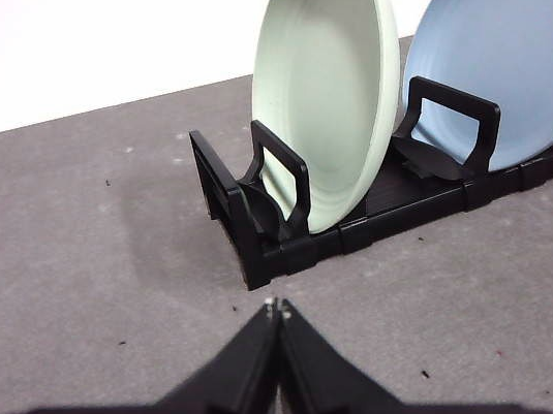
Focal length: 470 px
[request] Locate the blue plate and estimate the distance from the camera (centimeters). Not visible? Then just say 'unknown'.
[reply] (509, 59), 39 cm
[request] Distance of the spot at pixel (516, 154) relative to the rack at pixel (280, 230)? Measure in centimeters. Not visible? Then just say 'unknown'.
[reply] 19 cm
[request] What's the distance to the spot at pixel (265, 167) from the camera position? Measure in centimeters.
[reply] 40 cm
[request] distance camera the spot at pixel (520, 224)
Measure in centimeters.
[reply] 35 cm
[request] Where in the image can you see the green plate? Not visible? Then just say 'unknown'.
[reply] (328, 97)
